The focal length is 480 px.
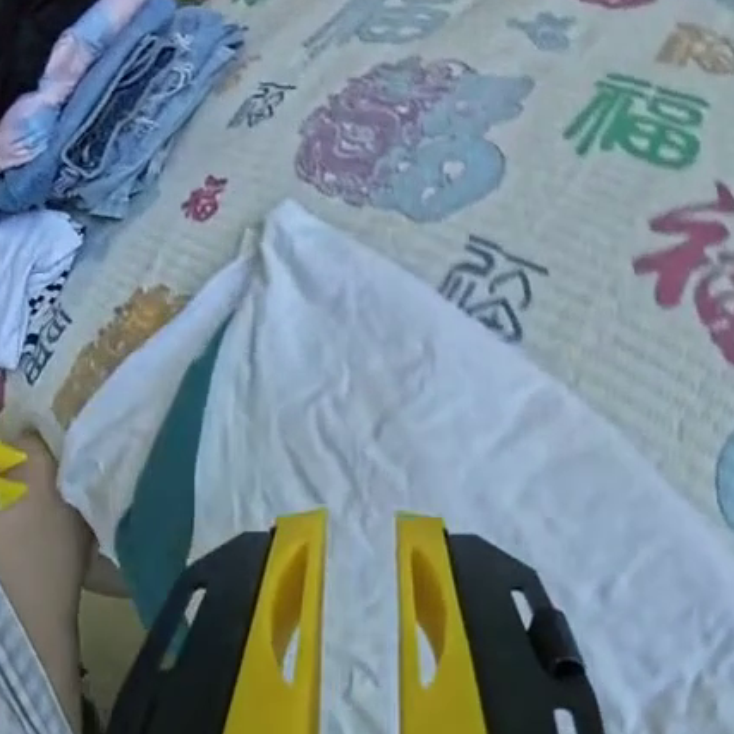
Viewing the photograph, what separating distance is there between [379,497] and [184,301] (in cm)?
22.3

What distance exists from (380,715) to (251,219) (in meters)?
0.35

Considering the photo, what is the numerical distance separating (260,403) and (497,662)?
260 mm

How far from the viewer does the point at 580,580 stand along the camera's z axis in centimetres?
19.7

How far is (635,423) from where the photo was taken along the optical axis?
223 mm

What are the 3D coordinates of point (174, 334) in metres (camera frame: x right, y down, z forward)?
(-0.134, -0.028, 0.330)

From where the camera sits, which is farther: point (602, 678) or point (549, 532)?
point (549, 532)

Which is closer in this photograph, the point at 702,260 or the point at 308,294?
the point at 702,260

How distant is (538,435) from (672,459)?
0.230 feet

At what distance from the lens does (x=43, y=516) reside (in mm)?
349

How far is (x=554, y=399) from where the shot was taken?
0.24 meters

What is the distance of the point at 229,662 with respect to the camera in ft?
0.22

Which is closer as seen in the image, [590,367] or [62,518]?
[590,367]

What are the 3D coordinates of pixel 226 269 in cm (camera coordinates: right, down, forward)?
(-10.3, -7.6, 35.6)

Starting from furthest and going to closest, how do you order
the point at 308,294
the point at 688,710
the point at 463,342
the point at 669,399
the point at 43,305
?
the point at 43,305, the point at 308,294, the point at 463,342, the point at 669,399, the point at 688,710

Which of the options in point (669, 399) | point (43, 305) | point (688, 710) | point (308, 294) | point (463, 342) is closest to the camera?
point (688, 710)

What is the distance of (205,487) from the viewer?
0.982ft

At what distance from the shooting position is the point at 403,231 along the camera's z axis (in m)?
0.31

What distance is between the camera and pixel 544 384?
24.6cm

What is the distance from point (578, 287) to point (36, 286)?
0.48 meters

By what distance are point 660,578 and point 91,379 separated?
16.98 inches

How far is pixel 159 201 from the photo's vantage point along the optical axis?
42.8cm

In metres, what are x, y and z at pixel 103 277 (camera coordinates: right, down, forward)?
(-0.243, -0.098, 0.425)
